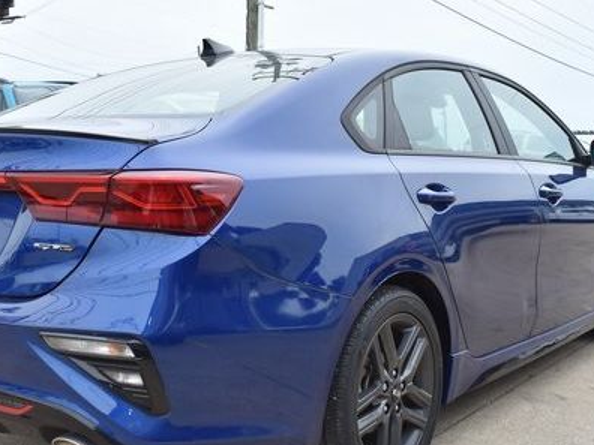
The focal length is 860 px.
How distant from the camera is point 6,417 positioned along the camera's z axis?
7.52ft

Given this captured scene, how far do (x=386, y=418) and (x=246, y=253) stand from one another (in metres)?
0.87

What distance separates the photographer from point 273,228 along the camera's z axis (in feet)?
7.83

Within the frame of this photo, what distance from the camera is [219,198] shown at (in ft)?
7.51

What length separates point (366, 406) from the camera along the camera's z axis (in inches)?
108

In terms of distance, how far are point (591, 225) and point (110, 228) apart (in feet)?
9.41

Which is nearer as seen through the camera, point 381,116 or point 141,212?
point 141,212

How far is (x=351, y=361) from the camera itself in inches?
103

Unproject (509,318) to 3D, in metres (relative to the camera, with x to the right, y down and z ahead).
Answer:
(0.85, 0.39, 3.52)

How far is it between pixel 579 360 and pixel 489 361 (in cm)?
149

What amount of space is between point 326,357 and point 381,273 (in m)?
0.35

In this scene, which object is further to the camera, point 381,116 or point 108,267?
point 381,116

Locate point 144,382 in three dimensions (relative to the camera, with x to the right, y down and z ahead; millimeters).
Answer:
(-388, 409, 2184)

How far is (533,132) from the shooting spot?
13.5ft

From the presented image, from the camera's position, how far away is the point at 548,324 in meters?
3.92

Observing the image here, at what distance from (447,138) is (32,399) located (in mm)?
1893

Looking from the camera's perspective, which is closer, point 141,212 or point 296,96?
point 141,212

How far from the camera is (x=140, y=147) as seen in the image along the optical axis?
7.57ft

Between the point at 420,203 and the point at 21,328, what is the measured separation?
1.40 m

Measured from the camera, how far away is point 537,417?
370 cm

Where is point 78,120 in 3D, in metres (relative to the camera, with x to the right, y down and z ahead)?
(-0.71, -0.33, 2.77)
